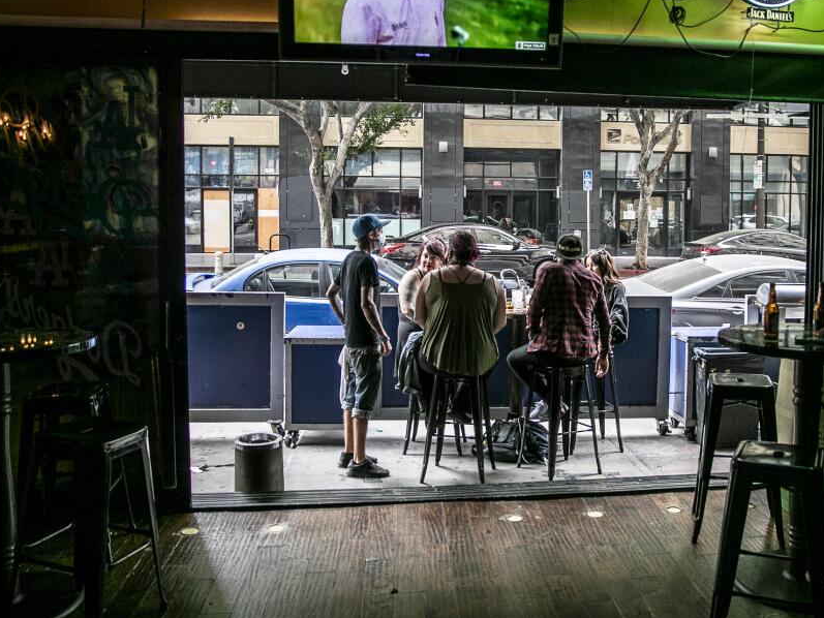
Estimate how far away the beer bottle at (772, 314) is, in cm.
378.5
